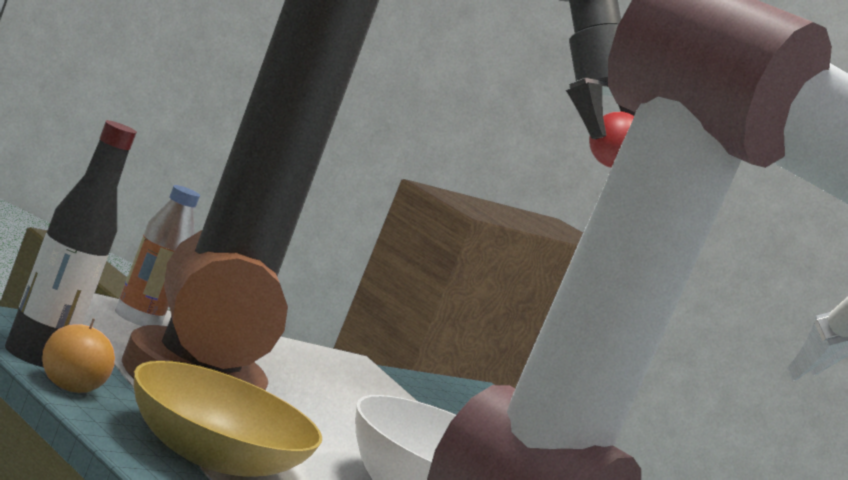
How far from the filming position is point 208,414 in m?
1.663

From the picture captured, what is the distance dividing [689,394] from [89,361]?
10.768ft

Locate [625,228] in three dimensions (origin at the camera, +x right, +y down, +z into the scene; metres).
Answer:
(0.135, -0.008, 1.211)

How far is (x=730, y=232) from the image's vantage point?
4664 millimetres

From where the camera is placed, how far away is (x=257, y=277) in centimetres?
169.8

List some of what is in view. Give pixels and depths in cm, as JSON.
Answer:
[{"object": "bottle", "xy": [73, 250], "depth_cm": 163.9}]

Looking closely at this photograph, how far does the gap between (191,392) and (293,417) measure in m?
0.097

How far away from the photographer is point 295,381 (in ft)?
6.357

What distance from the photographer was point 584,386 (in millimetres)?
1223

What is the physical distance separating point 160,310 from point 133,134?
0.322m

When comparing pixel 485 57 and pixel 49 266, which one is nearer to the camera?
pixel 49 266

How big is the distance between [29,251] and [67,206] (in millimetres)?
1705

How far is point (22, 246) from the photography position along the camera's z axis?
10.888 feet

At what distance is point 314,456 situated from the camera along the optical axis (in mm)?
1717

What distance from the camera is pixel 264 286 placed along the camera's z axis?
5.584ft

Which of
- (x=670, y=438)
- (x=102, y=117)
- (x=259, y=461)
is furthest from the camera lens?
(x=102, y=117)

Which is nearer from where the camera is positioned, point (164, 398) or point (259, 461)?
point (259, 461)

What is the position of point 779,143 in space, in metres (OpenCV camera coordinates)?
(0.239, -0.065, 1.217)
